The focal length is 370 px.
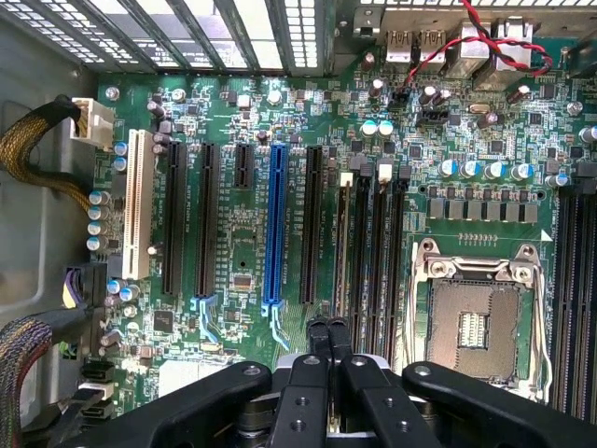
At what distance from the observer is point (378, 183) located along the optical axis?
8.10 inches

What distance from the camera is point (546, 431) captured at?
7.4cm

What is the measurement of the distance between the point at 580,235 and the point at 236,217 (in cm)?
19.5

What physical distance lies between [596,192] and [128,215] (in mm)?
259

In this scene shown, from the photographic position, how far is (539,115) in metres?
0.205

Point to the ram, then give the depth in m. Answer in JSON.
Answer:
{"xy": [341, 244], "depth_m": 0.211}

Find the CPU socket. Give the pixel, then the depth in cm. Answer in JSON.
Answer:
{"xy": [477, 316], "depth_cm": 20.8}

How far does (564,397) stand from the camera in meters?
0.204

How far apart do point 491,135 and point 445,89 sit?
0.122 ft

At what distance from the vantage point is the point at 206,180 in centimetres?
21.0

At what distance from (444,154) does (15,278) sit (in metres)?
0.236

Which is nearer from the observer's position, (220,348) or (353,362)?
(353,362)

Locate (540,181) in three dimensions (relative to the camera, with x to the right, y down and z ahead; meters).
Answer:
(0.138, -0.026, 0.206)

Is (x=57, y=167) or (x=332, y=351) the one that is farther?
(x=57, y=167)

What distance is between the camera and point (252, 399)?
3.83 inches

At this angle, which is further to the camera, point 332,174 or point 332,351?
point 332,174

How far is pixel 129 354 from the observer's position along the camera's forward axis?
22.3cm

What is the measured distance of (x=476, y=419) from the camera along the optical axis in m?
0.087

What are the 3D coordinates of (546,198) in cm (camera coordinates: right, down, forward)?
(14.1, -1.7, 20.6)
